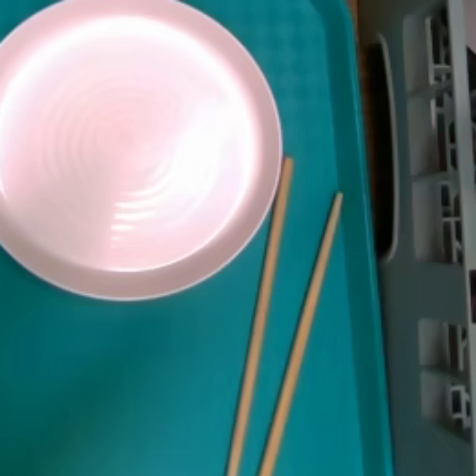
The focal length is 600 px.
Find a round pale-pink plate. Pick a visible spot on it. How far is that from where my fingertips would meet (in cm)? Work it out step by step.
Where the fingertips would meet: pixel (267, 379), depth ≈ 9.5 cm
Round pale-pink plate: pixel (123, 148), depth ≈ 36.9 cm
Ahead = object depth - fingertip depth = 36.9 - 9.5 = 27.4 cm
Right of the fingertips ≈ -9.3 cm
Down from the fingertips ≈ -4.7 cm
Total distance = √(ahead² + right² + down²) = √(27.4² + (-9.3)² + (-4.7)²) = 29.3 cm
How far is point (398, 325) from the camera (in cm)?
38.7
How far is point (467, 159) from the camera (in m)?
0.328
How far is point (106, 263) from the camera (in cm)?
35.8
